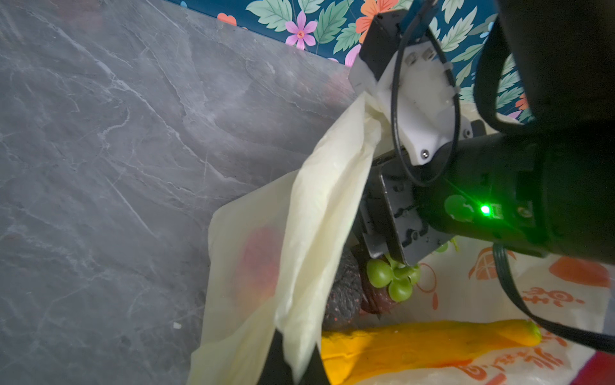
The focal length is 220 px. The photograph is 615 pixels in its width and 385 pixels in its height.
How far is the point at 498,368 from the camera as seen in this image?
126 millimetres

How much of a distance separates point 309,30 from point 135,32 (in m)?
0.275

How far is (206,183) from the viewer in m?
0.215

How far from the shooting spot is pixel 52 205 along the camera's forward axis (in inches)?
6.52

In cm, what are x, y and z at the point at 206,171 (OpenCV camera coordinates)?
(-9.2, -2.0, 22.1)

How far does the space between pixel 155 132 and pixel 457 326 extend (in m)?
0.312

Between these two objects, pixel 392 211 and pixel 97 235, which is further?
pixel 97 235

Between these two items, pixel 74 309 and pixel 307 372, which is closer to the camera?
pixel 307 372

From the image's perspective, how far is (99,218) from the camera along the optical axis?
0.563 feet

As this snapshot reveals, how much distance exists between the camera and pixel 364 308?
0.598 feet

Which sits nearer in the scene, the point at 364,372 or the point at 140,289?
the point at 364,372

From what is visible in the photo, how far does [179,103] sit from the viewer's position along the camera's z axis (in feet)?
0.817

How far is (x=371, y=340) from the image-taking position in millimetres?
162

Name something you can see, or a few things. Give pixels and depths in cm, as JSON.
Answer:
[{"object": "yellow banana", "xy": [416, 344], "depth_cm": 15.2}, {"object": "dark avocado", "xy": [343, 300], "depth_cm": 16.0}]

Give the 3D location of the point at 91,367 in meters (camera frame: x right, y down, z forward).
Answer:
(-0.129, 0.102, 0.134)

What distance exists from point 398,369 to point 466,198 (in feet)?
0.354

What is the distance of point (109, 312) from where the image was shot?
0.488 ft

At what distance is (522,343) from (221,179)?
258mm
